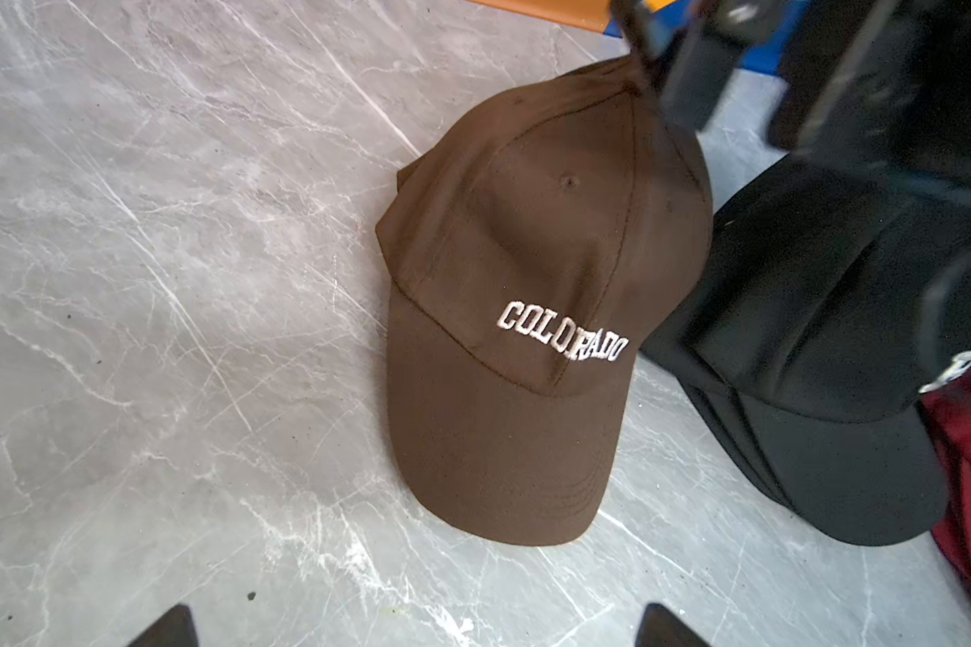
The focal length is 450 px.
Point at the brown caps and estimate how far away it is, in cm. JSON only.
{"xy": [524, 291], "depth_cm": 23.3}
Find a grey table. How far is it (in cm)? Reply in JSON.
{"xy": [67, 327], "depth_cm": 25.8}
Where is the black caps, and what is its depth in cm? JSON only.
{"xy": [804, 327], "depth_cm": 26.6}
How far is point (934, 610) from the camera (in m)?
0.31
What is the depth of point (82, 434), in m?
0.24
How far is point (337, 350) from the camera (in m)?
0.29
